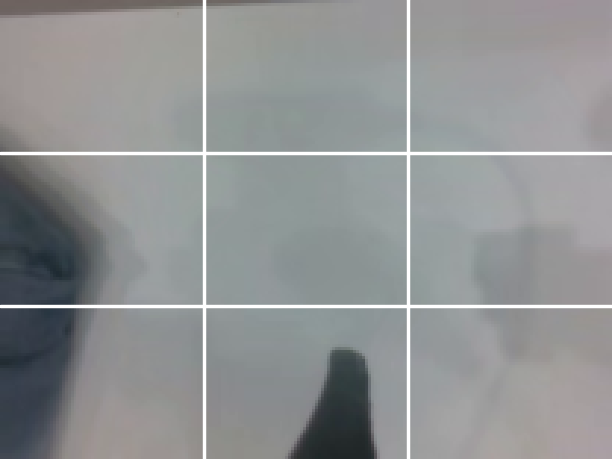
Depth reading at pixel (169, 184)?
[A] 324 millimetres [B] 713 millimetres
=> A
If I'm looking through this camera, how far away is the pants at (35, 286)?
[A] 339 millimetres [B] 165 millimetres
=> A
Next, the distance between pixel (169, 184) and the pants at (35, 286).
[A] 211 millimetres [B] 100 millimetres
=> B
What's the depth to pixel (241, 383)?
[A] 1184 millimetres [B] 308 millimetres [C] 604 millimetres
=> B
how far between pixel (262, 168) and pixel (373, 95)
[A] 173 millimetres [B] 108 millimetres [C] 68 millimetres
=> C
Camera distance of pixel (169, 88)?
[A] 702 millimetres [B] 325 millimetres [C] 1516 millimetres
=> B
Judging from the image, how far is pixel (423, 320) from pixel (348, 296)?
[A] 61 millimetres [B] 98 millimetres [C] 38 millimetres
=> C
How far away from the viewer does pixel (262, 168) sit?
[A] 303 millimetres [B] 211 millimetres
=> A
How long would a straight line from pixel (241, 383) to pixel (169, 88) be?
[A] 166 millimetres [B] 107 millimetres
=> A
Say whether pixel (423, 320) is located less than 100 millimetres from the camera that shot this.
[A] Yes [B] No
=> B
